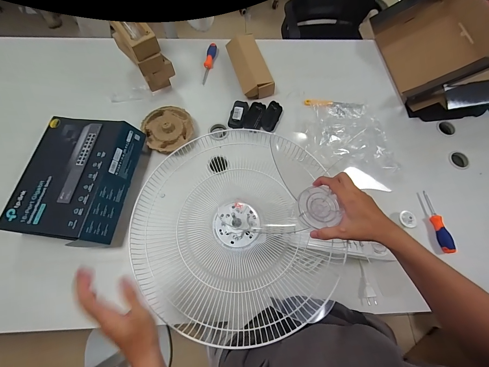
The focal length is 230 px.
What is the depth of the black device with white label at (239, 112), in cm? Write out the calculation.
Opposite edges: (242, 101), (233, 128)
Real span ≈ 9.9 cm
Span in the image = √((242 − 233)² + (128 − 101)²) = 28 px
Depth = focal length × real span ÷ span in the image = 230 × 9.9 ÷ 28 = 81.3 cm
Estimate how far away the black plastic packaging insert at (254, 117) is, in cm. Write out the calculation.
Opposite edges: (257, 102), (250, 129)
Real span ≈ 9.6 cm
Span in the image = √((257 − 250)² + (129 − 102)²) = 28 px
Depth = focal length × real span ÷ span in the image = 230 × 9.6 ÷ 28 = 78.9 cm
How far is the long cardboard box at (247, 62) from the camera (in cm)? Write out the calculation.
Opposite edges: (238, 35), (262, 98)
Real span ≈ 24.4 cm
Span in the image = √((262 − 238)² + (98 − 35)²) = 67 px
Depth = focal length × real span ÷ span in the image = 230 × 24.4 ÷ 67 = 83.8 cm
